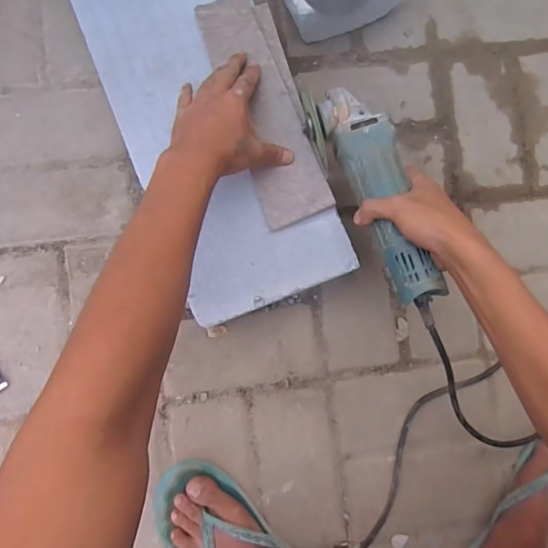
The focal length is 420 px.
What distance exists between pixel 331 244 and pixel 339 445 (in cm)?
26.4

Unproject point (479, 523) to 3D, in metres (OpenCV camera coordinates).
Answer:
(0.269, 0.325, 0.525)

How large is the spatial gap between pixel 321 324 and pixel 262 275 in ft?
0.39

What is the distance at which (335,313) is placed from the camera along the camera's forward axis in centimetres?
55.0

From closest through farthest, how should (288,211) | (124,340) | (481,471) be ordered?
(124,340) → (288,211) → (481,471)

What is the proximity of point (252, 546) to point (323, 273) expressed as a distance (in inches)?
12.49

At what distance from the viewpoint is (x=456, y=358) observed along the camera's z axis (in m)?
0.54

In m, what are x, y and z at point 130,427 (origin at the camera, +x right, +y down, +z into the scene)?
(-0.078, 0.085, 0.248)

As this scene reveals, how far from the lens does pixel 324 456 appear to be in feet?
1.77

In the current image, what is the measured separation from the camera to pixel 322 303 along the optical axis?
55.3 cm

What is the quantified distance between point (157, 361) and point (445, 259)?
0.853 feet

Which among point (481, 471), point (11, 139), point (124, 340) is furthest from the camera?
point (11, 139)

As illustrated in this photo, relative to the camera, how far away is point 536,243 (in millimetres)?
537

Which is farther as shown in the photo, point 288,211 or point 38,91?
point 38,91

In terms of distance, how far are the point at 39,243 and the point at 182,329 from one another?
0.21m

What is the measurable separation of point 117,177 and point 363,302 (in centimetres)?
36.0

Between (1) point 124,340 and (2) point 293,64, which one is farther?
(2) point 293,64

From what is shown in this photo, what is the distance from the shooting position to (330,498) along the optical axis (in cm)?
53.7

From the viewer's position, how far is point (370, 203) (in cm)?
39.9

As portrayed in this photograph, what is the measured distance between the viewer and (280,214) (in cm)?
47.7

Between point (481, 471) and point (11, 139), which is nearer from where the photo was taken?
point (481, 471)

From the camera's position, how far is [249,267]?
19.16 inches

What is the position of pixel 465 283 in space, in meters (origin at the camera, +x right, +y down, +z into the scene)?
(0.175, 0.009, 0.363)
